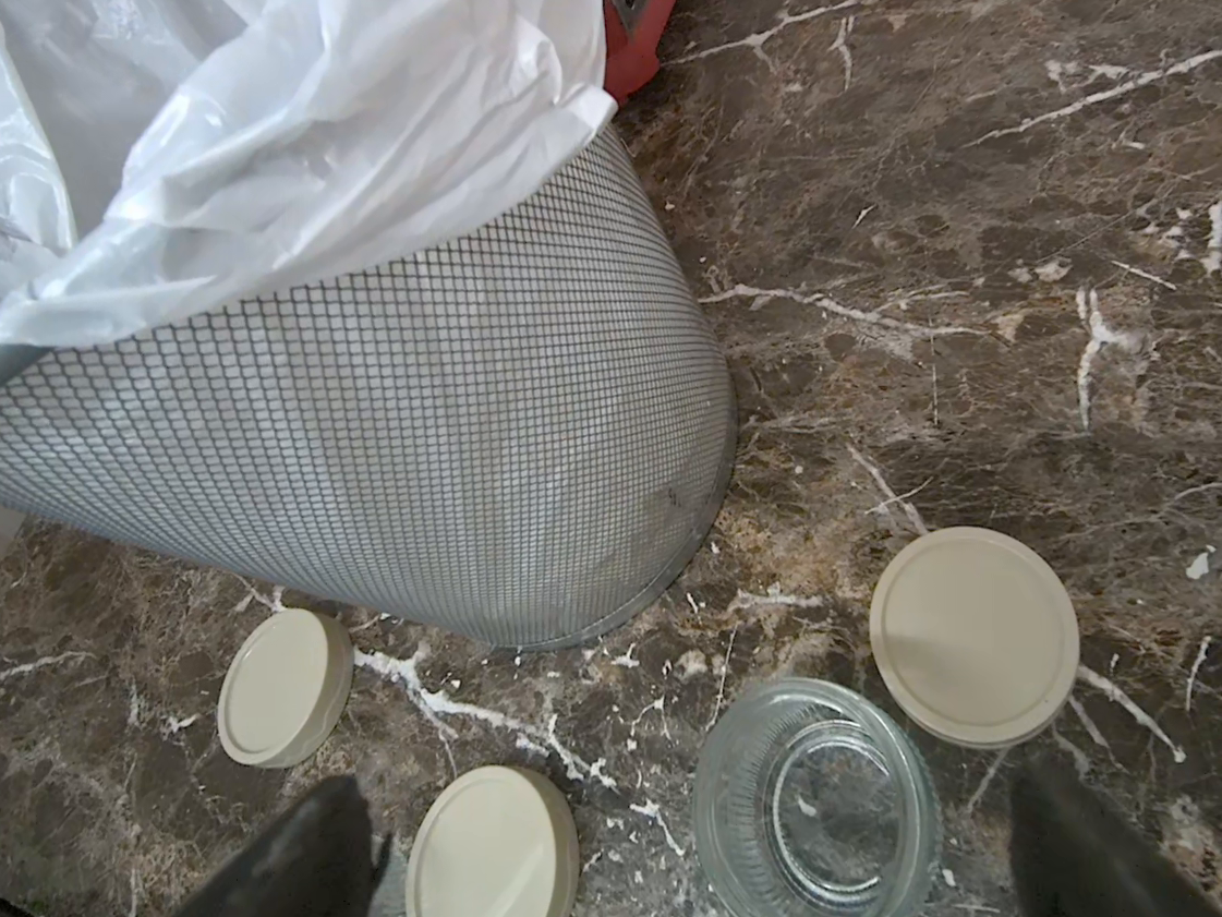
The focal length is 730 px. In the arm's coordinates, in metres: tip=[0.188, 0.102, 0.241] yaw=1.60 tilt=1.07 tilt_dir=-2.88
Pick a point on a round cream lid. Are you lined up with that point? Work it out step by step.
Round cream lid: pixel (974, 632)
Where the gripper would land if lowered vertically: (904, 852)
Gap right in the image ≈ 0.029 m
Gap up in the image ≈ 0.072 m
Image right, in the arm's axes = (cos(yaw), sin(yaw)) = (cos(1.60), sin(1.60)) = (-0.029, 1.000)
Image up, in the arm's axes = (-sin(yaw), cos(yaw)) = (-1.000, -0.029)
Move = gap right · image right + gap up · image up = 0.029 · (-0.029, 1.000) + 0.072 · (-1.000, -0.029) = (-0.073, 0.027) m
Target = tip + move = (0.188, 0.102) + (-0.073, 0.027) = (0.115, 0.129) m
Length of the move = √((-0.073)² + 0.027²) = 0.078 m
Lined up (within 0.02 m)? 0.078 ≥ 0.02, so no
